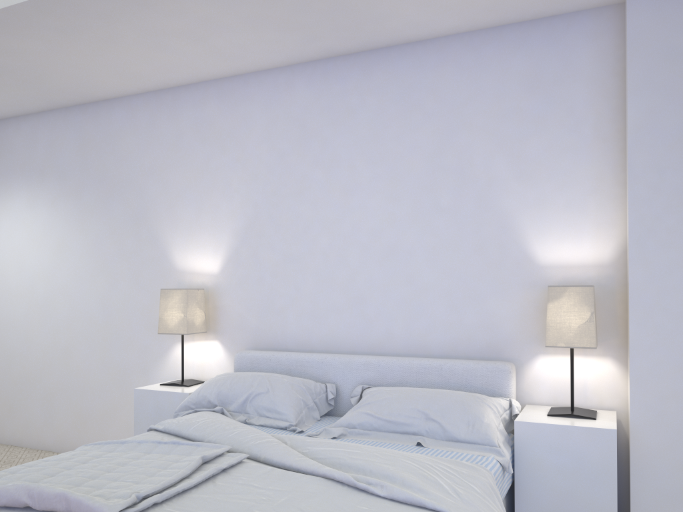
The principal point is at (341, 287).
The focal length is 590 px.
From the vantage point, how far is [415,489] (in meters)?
1.84

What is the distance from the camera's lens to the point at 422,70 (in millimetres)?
3152

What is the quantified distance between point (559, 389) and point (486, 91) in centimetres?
153

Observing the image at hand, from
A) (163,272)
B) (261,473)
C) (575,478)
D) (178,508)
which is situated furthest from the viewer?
(163,272)

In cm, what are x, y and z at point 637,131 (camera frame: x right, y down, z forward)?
(123, -65, 245)

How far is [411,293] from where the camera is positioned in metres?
3.17

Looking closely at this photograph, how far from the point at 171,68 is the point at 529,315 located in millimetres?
2503

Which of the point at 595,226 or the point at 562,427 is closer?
the point at 562,427

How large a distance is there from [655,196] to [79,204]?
11.9ft

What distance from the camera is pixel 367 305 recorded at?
3.28 metres

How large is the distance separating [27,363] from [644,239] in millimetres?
4191

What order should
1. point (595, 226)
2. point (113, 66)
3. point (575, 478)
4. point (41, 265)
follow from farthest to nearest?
point (41, 265)
point (113, 66)
point (595, 226)
point (575, 478)

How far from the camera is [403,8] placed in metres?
2.80

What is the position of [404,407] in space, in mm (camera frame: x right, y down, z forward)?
(284, 538, 2663)

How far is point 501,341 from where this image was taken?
2973 mm

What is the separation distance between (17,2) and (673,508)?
143 inches

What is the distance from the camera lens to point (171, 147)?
3.86 meters

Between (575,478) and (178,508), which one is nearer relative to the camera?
(178,508)

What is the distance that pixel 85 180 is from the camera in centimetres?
418

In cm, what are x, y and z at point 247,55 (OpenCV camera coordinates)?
(-53, -132, 335)

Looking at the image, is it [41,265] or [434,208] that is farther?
[41,265]

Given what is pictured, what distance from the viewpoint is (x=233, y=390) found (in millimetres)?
3053

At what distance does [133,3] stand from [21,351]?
9.43 ft
